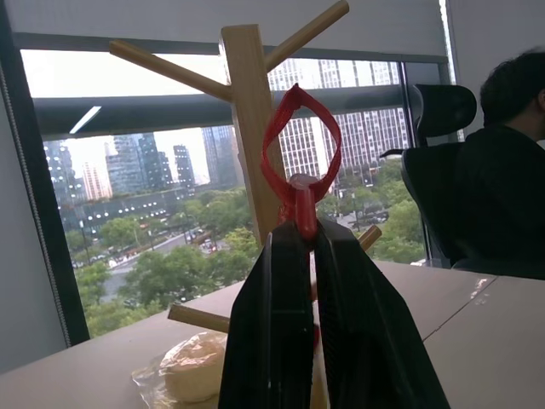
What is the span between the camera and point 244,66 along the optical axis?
0.161m

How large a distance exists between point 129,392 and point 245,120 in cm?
37.2

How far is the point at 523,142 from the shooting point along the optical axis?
0.842 m

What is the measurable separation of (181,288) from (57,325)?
1.205 feet

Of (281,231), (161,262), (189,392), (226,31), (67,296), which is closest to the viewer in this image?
(281,231)

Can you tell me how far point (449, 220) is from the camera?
2.989 feet

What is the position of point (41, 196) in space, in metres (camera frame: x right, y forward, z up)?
(-0.482, 0.691, 0.020)

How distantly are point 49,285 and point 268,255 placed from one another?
76.8 centimetres

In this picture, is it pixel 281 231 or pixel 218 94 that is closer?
pixel 281 231

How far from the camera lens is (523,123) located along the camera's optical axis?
2.885ft

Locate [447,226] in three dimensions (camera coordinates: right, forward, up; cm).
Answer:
(47.7, 91.3, -5.6)

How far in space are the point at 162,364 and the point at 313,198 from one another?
39.8cm

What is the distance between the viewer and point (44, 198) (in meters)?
0.696

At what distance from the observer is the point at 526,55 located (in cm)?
89.1

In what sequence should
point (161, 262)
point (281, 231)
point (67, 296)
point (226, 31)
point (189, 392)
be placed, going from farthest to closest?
point (161, 262) → point (67, 296) → point (189, 392) → point (226, 31) → point (281, 231)

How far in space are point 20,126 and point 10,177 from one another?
0.363 feet

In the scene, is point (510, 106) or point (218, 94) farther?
point (510, 106)

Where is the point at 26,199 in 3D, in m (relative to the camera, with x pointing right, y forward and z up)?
(-0.493, 0.664, 0.012)

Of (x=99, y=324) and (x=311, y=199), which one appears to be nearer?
(x=311, y=199)

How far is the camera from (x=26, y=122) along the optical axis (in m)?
0.683

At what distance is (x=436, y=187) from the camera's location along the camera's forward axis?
0.916 meters

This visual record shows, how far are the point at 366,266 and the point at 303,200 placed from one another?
0.105 feet

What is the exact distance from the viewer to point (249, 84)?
160mm
